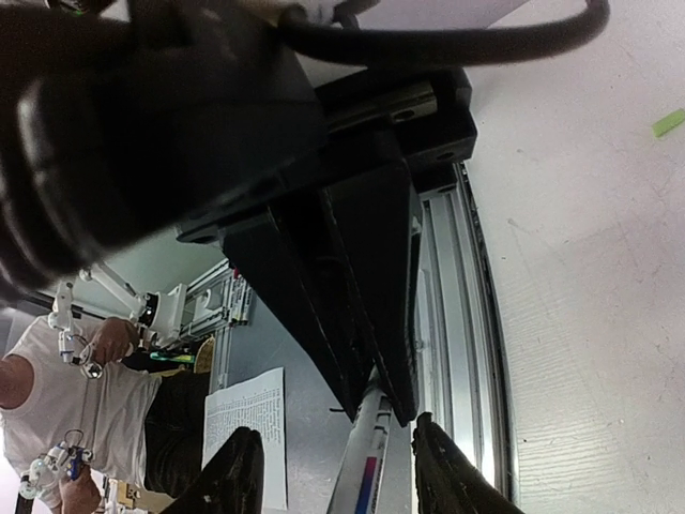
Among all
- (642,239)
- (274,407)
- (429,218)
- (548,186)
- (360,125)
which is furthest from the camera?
(274,407)

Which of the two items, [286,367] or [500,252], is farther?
[286,367]

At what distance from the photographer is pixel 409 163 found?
11.2cm

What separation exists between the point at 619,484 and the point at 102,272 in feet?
3.33

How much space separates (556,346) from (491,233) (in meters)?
0.14

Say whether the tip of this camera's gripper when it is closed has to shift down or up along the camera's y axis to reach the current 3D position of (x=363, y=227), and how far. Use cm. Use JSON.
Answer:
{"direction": "up", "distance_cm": 5.9}

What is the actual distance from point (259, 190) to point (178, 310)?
2.891ft

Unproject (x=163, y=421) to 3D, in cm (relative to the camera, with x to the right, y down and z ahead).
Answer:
(-48.4, 46.1, 89.9)

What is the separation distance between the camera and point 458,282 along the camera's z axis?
0.36m

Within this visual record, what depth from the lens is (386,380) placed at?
103 mm

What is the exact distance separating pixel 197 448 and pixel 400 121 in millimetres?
910

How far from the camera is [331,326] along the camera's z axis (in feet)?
0.35

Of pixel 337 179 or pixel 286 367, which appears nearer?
pixel 337 179

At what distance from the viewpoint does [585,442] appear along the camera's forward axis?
21.9 cm

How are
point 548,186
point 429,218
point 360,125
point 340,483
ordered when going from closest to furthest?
point 340,483 → point 360,125 → point 548,186 → point 429,218

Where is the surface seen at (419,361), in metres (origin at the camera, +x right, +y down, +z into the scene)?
(0.087, 0.105, 0.361)

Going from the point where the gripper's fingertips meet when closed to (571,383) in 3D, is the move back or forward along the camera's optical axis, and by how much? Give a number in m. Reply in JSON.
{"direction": "forward", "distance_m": 0.154}

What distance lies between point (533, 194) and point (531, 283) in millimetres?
93

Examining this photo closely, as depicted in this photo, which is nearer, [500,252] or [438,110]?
[438,110]

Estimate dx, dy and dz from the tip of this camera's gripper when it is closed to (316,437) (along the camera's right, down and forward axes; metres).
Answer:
(-0.026, 0.179, 0.343)

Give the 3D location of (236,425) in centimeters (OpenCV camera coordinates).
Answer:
(-17.2, 29.1, 58.4)

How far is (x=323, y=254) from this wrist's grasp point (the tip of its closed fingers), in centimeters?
5.4

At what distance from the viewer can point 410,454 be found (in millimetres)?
329

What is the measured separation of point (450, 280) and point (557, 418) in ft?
0.58

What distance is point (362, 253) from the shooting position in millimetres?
95

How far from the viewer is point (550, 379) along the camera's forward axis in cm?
26.4

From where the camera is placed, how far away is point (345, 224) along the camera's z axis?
94 millimetres
